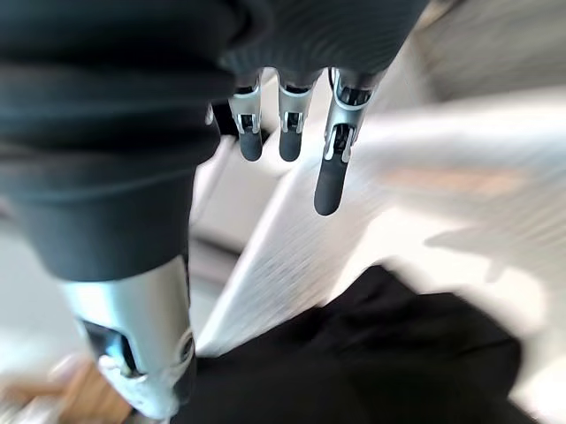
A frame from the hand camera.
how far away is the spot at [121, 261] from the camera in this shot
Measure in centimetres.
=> 6.5 cm
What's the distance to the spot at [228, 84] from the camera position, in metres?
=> 0.060 m
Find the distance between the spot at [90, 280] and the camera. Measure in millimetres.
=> 65 mm
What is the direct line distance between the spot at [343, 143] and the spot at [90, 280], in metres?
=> 0.122 m
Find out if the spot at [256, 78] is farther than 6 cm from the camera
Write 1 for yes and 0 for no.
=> 1
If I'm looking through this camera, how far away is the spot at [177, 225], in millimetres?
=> 71 mm
